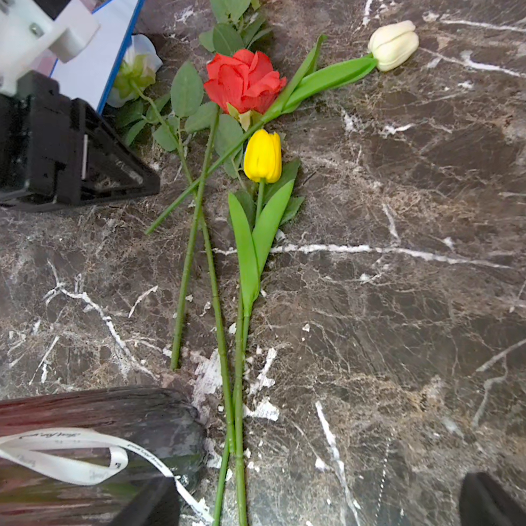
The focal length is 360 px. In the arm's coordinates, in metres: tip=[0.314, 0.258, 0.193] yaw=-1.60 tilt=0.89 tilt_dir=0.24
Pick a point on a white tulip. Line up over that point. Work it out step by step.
White tulip: pixel (392, 47)
Spot straight below the gripper: (394, 468)
Error right in the picture: about 0.030 m
Error up in the picture: about 0.339 m
Picture right, in the arm's axes = (cos(yaw), sin(yaw)) = (cos(-1.60), sin(-1.60)) = (-0.029, -1.000)
Picture up, in the arm's axes = (-sin(yaw), cos(yaw)) = (1.000, -0.029)
Move = error right * picture right + error up * picture up = 0.030 * (-0.029, -1.000) + 0.339 * (1.000, -0.029) = (0.338, -0.040) m
Target = tip + move = (0.314, 0.258) + (0.338, -0.040) = (0.652, 0.218) m
Length of the move = sqrt(0.338^2 + (-0.040)^2) = 0.340 m
Already lined up (within 0.02 m)? 0.340 >= 0.02, so no
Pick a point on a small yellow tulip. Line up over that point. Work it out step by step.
Small yellow tulip: pixel (261, 165)
Spot straight below the gripper: (394, 468)
Error right in the picture: about -0.097 m
Error up in the picture: about 0.239 m
Picture right, in the arm's axes = (cos(yaw), sin(yaw)) = (cos(-1.60), sin(-1.60)) = (-0.029, -1.000)
Picture up, in the arm's axes = (-sin(yaw), cos(yaw)) = (1.000, -0.029)
Move = error right * picture right + error up * picture up = -0.097 * (-0.029, -1.000) + 0.239 * (1.000, -0.029) = (0.242, 0.090) m
Target = tip + move = (0.314, 0.258) + (0.242, 0.090) = (0.556, 0.348) m
Length of the move = sqrt(0.242^2 + 0.090^2) = 0.258 m
Already lined up (within 0.02 m)? 0.258 >= 0.02, so no
